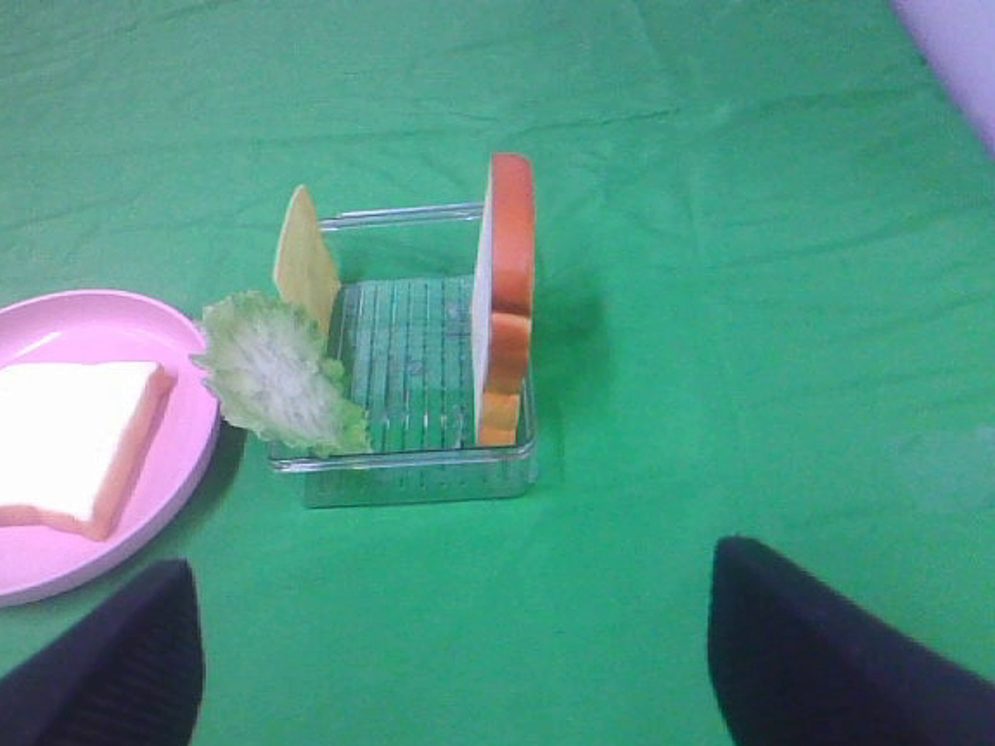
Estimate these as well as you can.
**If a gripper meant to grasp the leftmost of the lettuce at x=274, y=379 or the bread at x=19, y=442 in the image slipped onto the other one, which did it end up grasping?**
the lettuce

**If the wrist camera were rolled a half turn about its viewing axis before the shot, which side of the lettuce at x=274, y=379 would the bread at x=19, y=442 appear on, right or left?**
right

